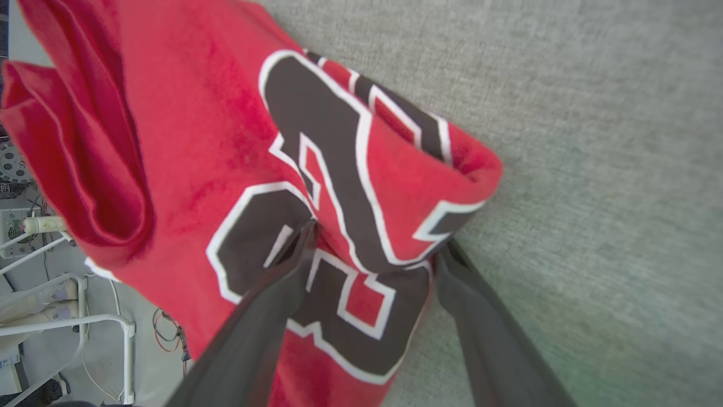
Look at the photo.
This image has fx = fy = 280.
How far does the camera sit from the spot at pixel (504, 364)?

~0.059 metres.

